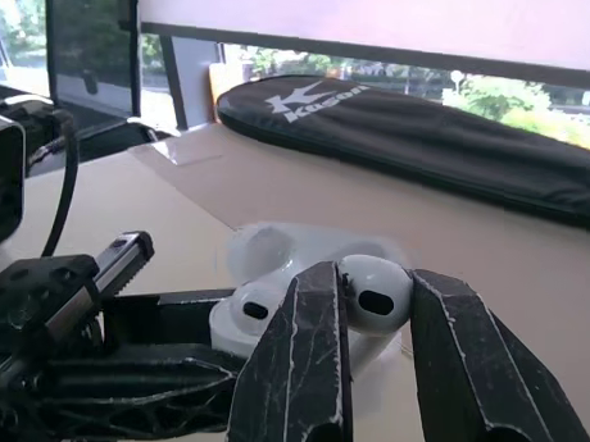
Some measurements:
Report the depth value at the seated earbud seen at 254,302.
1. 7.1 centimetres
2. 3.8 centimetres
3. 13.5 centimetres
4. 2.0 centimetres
3
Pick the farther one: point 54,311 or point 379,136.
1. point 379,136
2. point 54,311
1
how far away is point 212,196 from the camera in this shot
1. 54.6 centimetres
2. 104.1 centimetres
1
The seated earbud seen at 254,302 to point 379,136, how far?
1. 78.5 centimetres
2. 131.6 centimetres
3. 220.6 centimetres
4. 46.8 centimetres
4
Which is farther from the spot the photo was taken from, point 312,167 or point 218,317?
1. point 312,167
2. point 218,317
1
